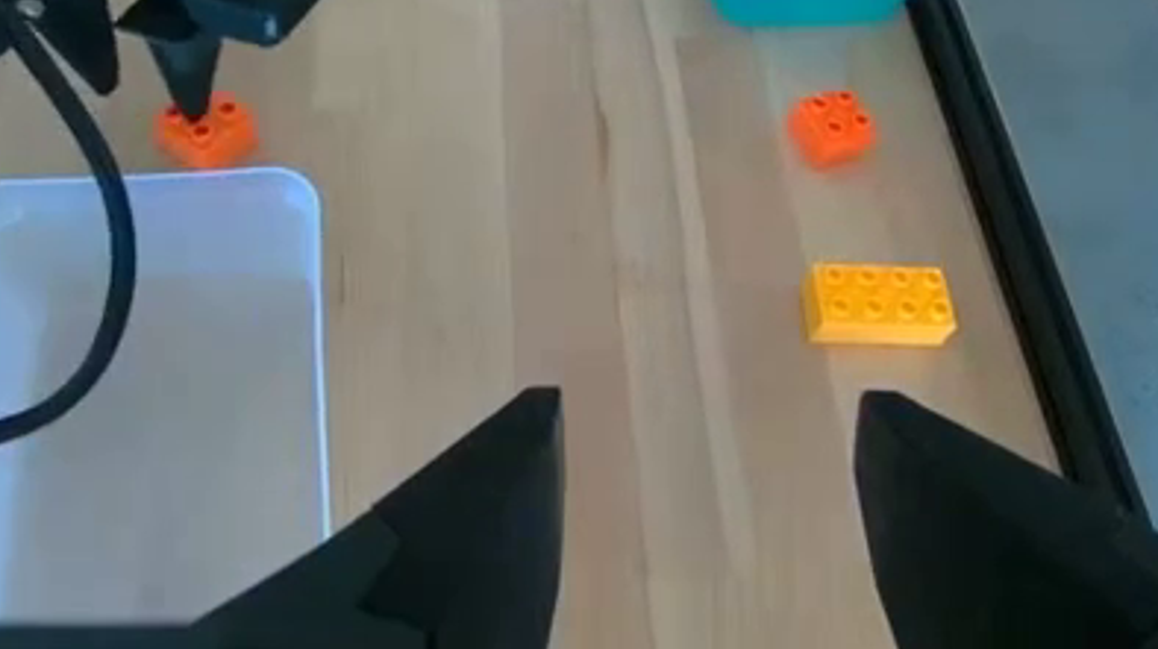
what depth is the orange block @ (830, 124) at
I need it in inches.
Roughly 19.4 in.
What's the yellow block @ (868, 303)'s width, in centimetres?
I'd say 3.6 cm.
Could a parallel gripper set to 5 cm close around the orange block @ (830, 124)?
yes
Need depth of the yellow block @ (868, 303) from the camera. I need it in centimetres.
Depth: 43.8 cm.
